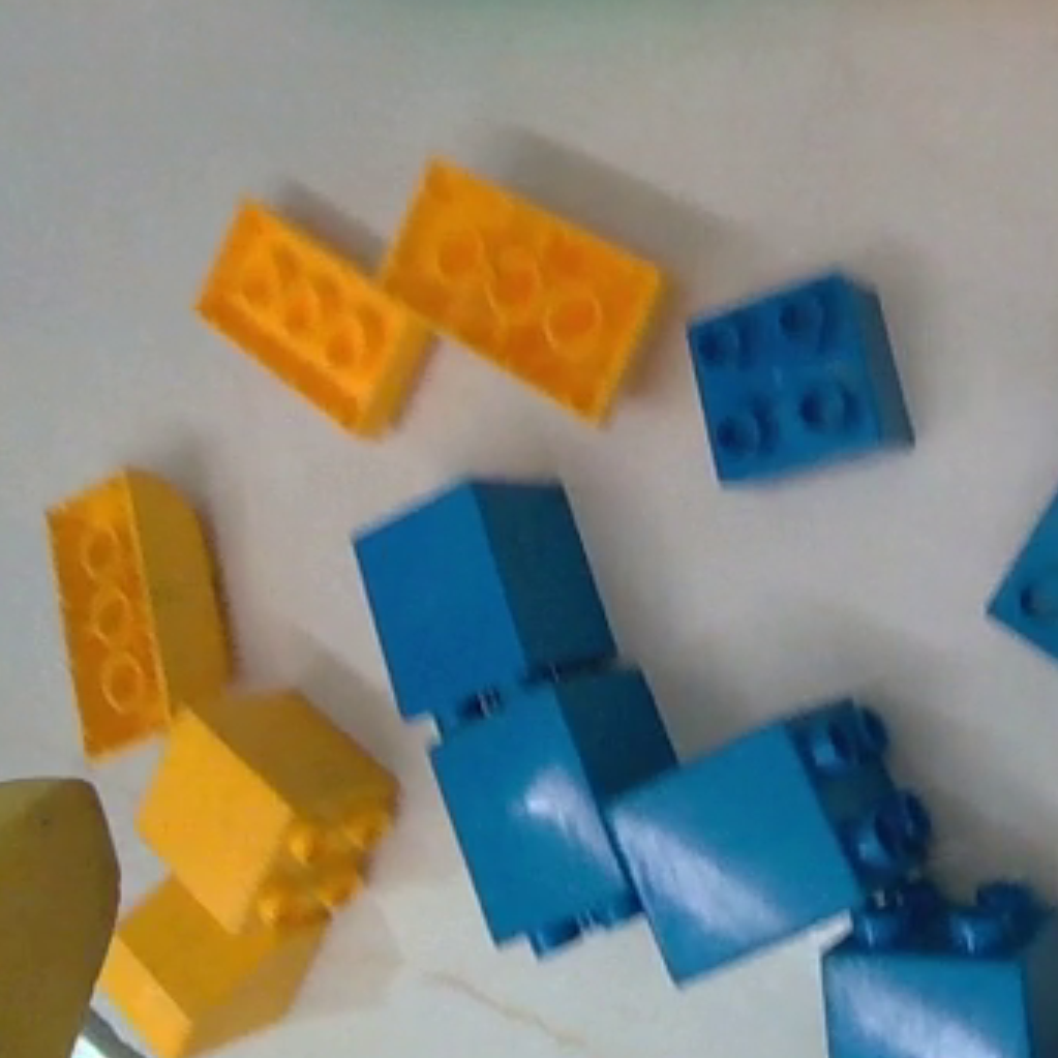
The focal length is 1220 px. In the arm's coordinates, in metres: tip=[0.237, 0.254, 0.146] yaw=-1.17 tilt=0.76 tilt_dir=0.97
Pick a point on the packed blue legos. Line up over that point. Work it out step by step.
Packed blue legos: pixel (643, 798)
Spot straight below the gripper: (1055, 708)
Error right in the image ≈ -0.063 m
Error up in the image ≈ -0.016 m
Image right, in the arm's axes = (cos(yaw), sin(yaw)) = (cos(-1.17), sin(-1.17)) = (0.390, -0.921)
Image up, in the arm's axes = (-sin(yaw), cos(yaw)) = (0.921, 0.390)
Move = error right * image right + error up * image up = -0.063 * (0.390, -0.921) + (-0.016) * (0.921, 0.390) = (-0.039, 0.052) m
Goal = tip + move = (0.237, 0.254) + (-0.039, 0.052) = (0.198, 0.306) m
Distance to move = sqrt((-0.039)^2 + 0.052^2) = 0.065 m
Lined up already (within 0.02 m)? 0.065 >= 0.02, so no
